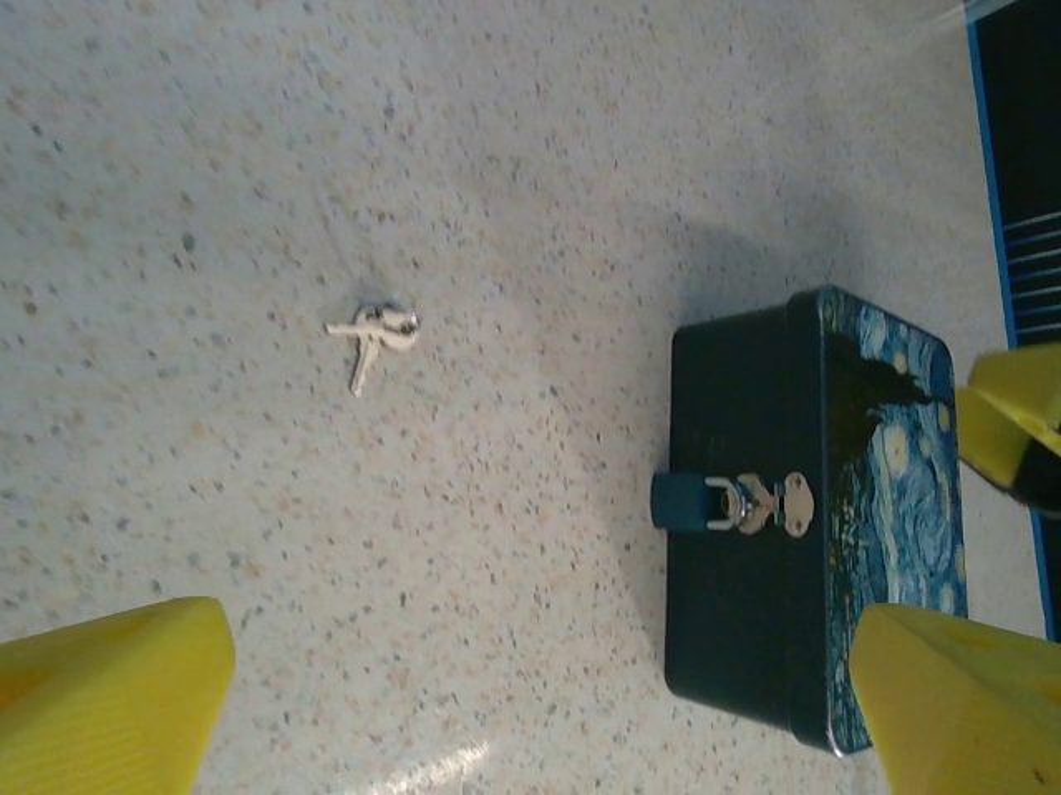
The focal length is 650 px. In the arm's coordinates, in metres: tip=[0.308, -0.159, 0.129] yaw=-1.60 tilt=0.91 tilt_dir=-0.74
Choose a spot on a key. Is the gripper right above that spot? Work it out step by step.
Key: pixel (377, 332)
Spot straight below the gripper: (274, 569)
Error right in the picture ≈ 0.028 m
Error up in the picture ≈ 0.074 m
Picture right, in the arm's axes = (cos(yaw), sin(yaw)) = (cos(-1.60), sin(-1.60)) = (-0.029, -1.000)
Picture up, in the arm's axes = (-sin(yaw), cos(yaw)) = (1.000, -0.029)
Move = error right × picture right + error up × picture up = 0.028 × (-0.029, -1.000) + 0.074 × (1.000, -0.029) = (0.073, -0.030) m
Goal = tip + move = (0.308, -0.159) + (0.073, -0.030) = (0.381, -0.189) m
Distance to move = √(0.073² + (-0.030)²) = 0.079 m
Lined up (within 0.02 m)? 0.079 ≥ 0.02, so no
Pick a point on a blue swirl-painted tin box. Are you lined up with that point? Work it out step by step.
Blue swirl-painted tin box: pixel (780, 549)
Spot straight below the gripper: (274, 569)
Error right in the picture ≈ 0.168 m
Error up in the picture ≈ 0.002 m
Picture right, in the arm's axes = (cos(yaw), sin(yaw)) = (cos(-1.60), sin(-1.60)) = (-0.029, -1.000)
Picture up, in the arm's axes = (-sin(yaw), cos(yaw)) = (1.000, -0.029)
Move = error right × picture right + error up × picture up = 0.168 × (-0.029, -1.000) + 0.002 × (1.000, -0.029) = (-0.003, -0.168) m
Goal = tip + move = (0.308, -0.159) + (-0.003, -0.168) = (0.305, -0.327) m
Distance to move = √((-0.003)² + (-0.168)²) = 0.168 m
Lined up (within 0.02 m)? 0.168 ≥ 0.02, so no
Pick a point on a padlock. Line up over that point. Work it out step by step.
Padlock: pixel (725, 504)
Spot straight below the gripper: (274, 569)
Error right in the picture ≈ 0.169 m
Error up in the picture ≈ 0.019 m
Picture right, in the arm's axes = (cos(yaw), sin(yaw)) = (cos(-1.60), sin(-1.60)) = (-0.029, -1.000)
Picture up, in the arm's axes = (-sin(yaw), cos(yaw)) = (1.000, -0.029)
Move = error right × picture right + error up × picture up = 0.169 × (-0.029, -1.000) + 0.019 × (1.000, -0.029) = (0.014, -0.170) m
Goal = tip + move = (0.308, -0.159) + (0.014, -0.170) = (0.322, -0.329) m
Distance to move = √(0.014² + (-0.170)²) = 0.171 m
Already lined up (within 0.02 m)? 0.171 ≥ 0.02, so no
